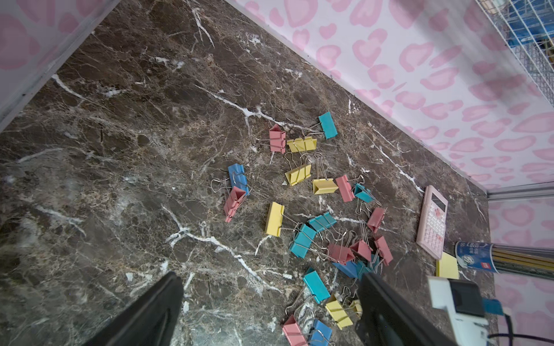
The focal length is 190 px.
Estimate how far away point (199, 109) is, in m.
0.333
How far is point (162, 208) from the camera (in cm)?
28.0
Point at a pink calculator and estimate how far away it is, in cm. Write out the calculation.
Position in the image: (431, 229)
Edge pixels: (428, 252), (438, 192)
Span in the image = √((438 − 428)² + (252 − 192)²) = 61 px
Actual span ≈ 16.4 cm
Depth = focal length × actual span ÷ span in the image = 190 × 16.4 ÷ 61 = 51.1 cm
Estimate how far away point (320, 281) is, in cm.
33.7
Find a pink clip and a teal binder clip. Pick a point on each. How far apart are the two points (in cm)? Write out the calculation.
Pink clip: pixel (237, 196), depth ≈ 28.5 cm
Teal binder clip: pixel (312, 279), depth ≈ 33.9 cm
Difference across the image ≈ 18.7 cm
Depth difference = 33.9 − 28.5 = 5.4 cm
Total distance = √(difference across the image² + depth difference²) = √(18.7² + 5.4²) = 19.5 cm
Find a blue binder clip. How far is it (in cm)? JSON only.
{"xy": [322, 221], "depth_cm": 37.2}
